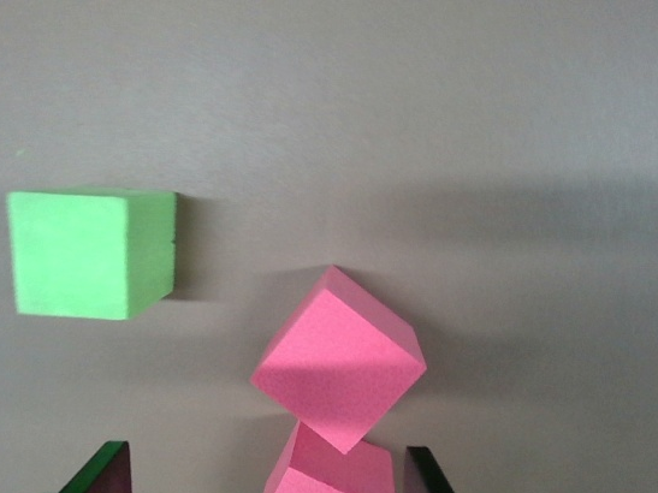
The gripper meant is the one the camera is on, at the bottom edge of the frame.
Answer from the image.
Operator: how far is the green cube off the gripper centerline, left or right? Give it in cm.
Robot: left: 8.5
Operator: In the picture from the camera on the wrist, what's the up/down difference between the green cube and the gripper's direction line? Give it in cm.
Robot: up: 7.6
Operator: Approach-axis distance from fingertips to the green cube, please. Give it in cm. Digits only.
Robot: 6.0
